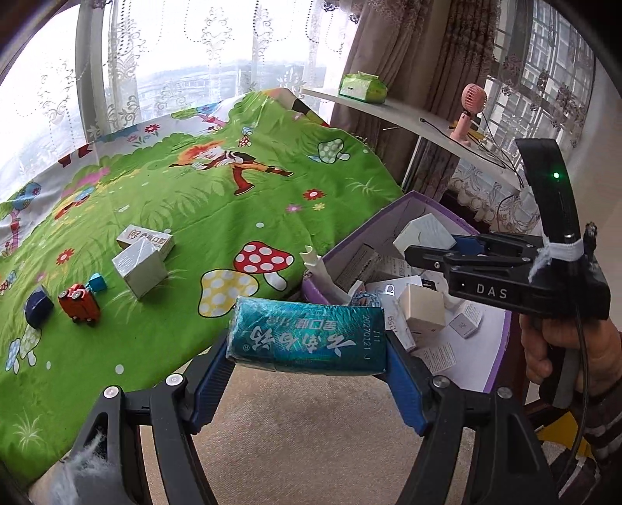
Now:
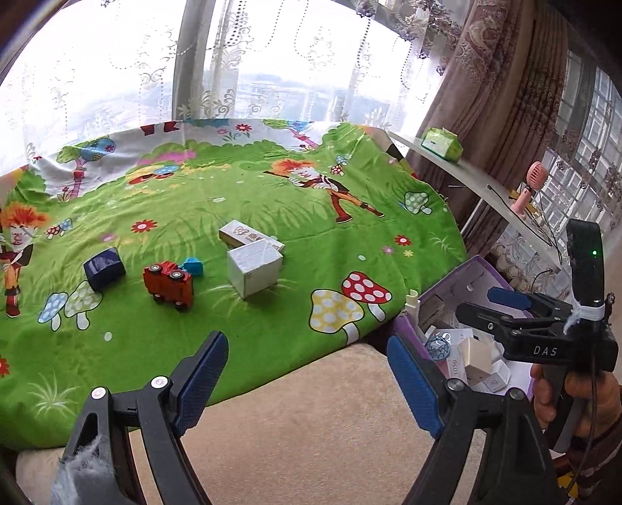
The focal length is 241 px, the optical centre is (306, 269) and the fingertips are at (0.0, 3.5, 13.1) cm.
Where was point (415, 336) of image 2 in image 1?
[323, 299]
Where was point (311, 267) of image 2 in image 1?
[204, 249]
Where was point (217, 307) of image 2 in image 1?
[118, 314]
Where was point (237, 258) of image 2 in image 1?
[119, 263]
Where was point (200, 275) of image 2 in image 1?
[105, 288]
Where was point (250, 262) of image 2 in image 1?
[128, 264]
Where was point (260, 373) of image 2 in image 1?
[155, 371]
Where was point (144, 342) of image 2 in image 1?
[72, 362]
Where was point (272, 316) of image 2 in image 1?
[164, 310]
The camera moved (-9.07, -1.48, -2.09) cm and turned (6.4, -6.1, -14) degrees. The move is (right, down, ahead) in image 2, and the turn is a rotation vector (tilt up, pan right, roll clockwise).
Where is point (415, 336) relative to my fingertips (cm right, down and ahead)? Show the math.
Same point in image 1: (323, 299)
Lens distortion: too large to triangulate
Depth ≈ 23.6 cm
Right of the camera ≈ 11.9 cm
Down from the camera ≈ 7.4 cm
Offset = (right, down, depth) − fingertips = (11.9, 7.4, 23.6) − (0.0, 3.5, 13.1) = (11.9, 3.9, 10.5) cm
Between the fingers? no
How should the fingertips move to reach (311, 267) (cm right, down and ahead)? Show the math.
Same point in image 1: (204, 249)
Lens distortion: too large to triangulate
Depth ≈ 28.7 cm
Right of the camera = (x − centre x) × depth / focal length = (311 − 306) × 28.7 / 241 = 0.6 cm
Down from the camera = (y − centre y) × depth / focal length = (267 − 269) × 28.7 / 241 = -0.2 cm
Offset = (right, down, depth) − fingertips = (0.6, -0.2, 28.7) − (0.0, 3.5, 13.1) = (0.6, -3.7, 15.6) cm
Between the fingers? no
